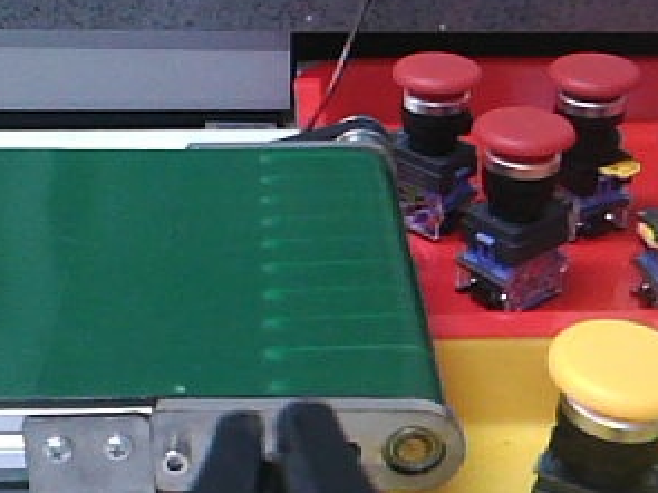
If you stretched a string from point 141,39 straight to point 21,210, how long would it be?

0.227 m

If you stretched a string from point 433,391 straight to point 418,130, how long would it be?

0.197 m

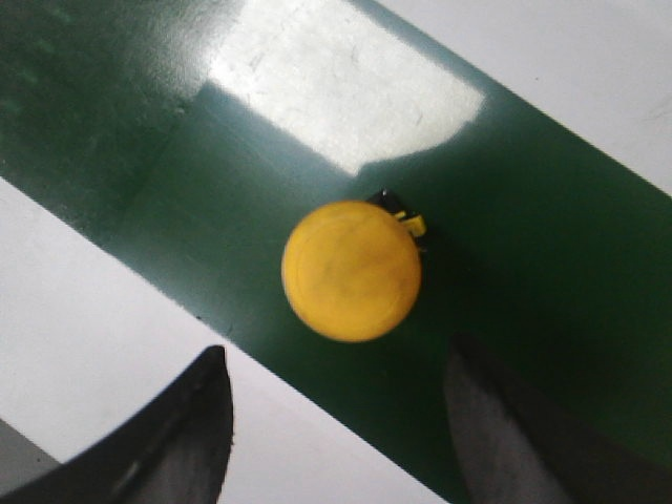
If you stretched a string from point 245,460 straight to point 474,203, how long would it be?

0.206 m

If you stretched a string from point 138,371 straight to point 103,51, how long would it be?

0.181 m

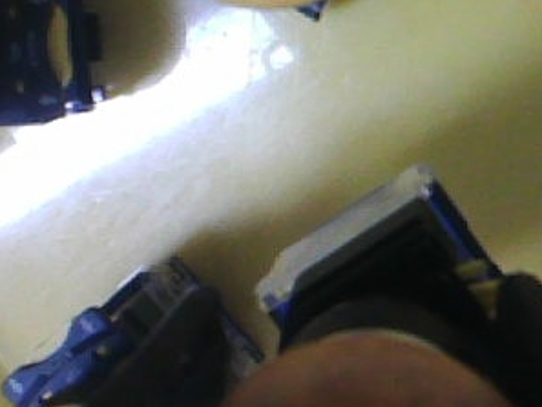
If you stretched a string from point 455,378 straight to point 223,145, how long would it be?

0.127 m

If you stretched a string from point 415,61 straight to point 504,72, how long would it be?

0.020 m

